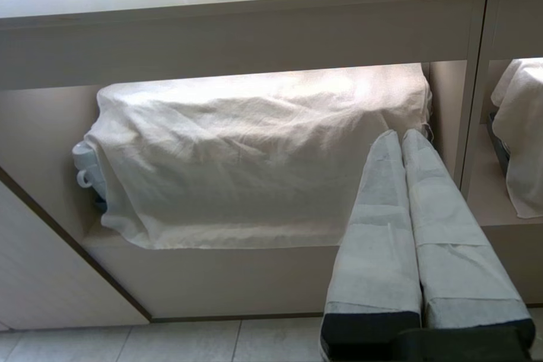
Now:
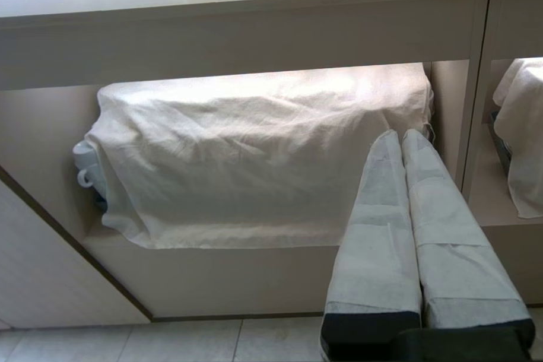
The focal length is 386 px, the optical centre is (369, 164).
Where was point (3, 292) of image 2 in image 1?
[2, 293]
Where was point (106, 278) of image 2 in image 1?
[105, 279]
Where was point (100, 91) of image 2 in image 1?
[100, 91]
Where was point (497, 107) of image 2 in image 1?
[495, 108]
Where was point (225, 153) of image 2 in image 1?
[224, 154]
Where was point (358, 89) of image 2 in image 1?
[356, 90]
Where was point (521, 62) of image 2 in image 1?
[519, 63]
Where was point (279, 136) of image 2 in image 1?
[278, 137]
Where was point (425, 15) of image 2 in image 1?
[423, 16]
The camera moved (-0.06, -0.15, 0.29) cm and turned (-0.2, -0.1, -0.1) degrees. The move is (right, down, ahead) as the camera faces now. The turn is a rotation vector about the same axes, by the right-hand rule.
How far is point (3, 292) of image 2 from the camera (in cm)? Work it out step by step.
In image 1: (2, 293)
Lens distortion: small
Corrected for the turn = (2, 293) rotated by (0.2, 0.1, 0.1) degrees = (3, 291)
Shift in y = 291 − 292 = -1 px, too small to triangulate
Depth by eye ≈ 95.2 cm
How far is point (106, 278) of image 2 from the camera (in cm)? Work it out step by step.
In image 1: (105, 279)
Lens distortion: small
Corrected for the turn = (105, 279) rotated by (0.2, 0.1, 0.1) degrees = (106, 277)
Shift in y = 277 − 278 = -1 px, too small to triangulate
Depth by eye ≈ 91.4 cm
